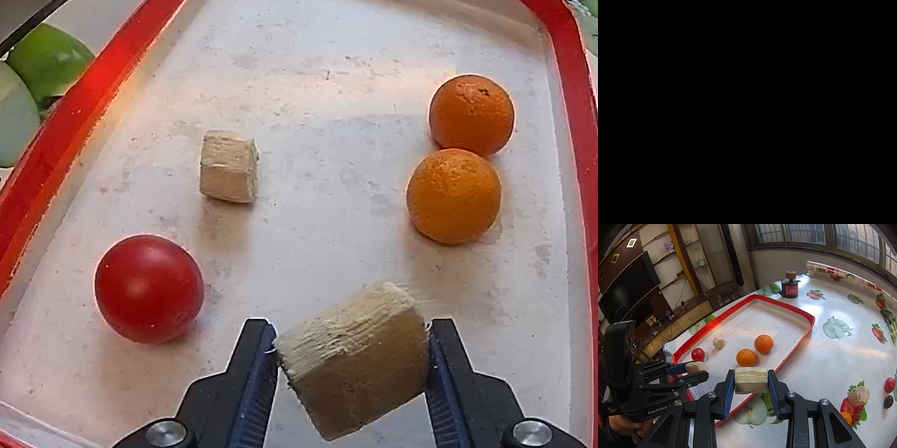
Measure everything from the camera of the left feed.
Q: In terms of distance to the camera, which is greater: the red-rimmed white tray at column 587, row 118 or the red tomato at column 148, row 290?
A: Of the two, the red-rimmed white tray at column 587, row 118 and the red tomato at column 148, row 290, the farther is the red-rimmed white tray.
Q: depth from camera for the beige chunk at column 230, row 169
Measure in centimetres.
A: The z-distance from the camera to the beige chunk at column 230, row 169 is 17.1 centimetres.
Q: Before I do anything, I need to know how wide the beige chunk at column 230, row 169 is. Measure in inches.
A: Width-wise, the beige chunk at column 230, row 169 comes in at 0.8 inches.
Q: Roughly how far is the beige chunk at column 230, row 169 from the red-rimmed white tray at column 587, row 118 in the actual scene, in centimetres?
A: A string stretched from the beige chunk at column 230, row 169 to the red-rimmed white tray at column 587, row 118 would measure 16.2 centimetres.
